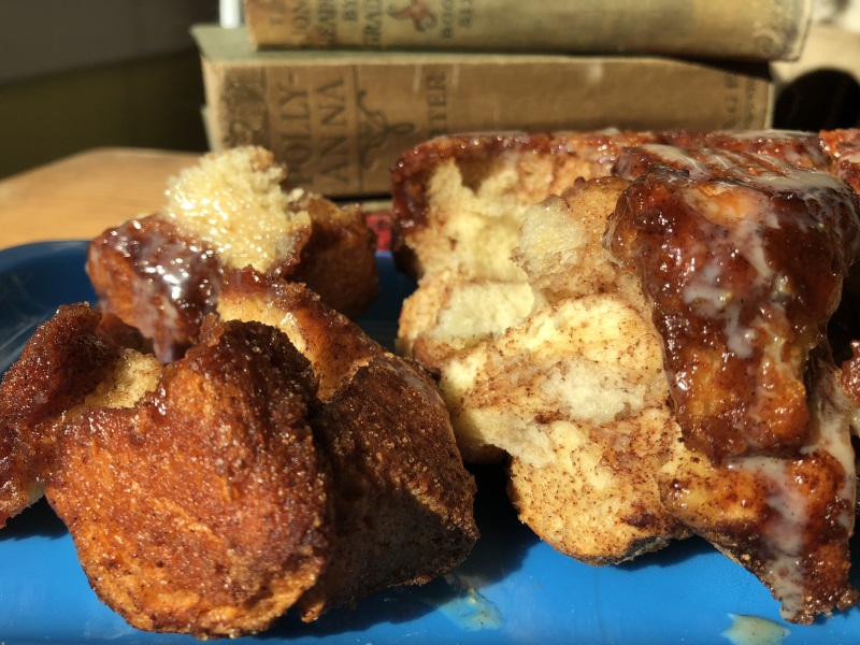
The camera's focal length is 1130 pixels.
Which is more close to camera, the pulled bread piece at 575,390 or the spot at pixel 139,239?
a) the pulled bread piece at 575,390
b) the spot at pixel 139,239

a

Which is more close to camera, the spot at pixel 654,443 or the old hardcover book at 446,98?
a) the spot at pixel 654,443
b) the old hardcover book at 446,98

a

Estimate how far from the lens the spot at pixel 482,362 is.
a) 61 millimetres
b) 238 millimetres
c) 31 millimetres
d) 121 millimetres

b

Along the viewing direction, how far away is the browned bread chunk at 370,449?
a) 358 millimetres
b) 211 millimetres

b

Say the depth of the spot at pixel 359,450.
a) 210 millimetres
b) 135 millimetres
c) 87 millimetres
d) 56 millimetres

a

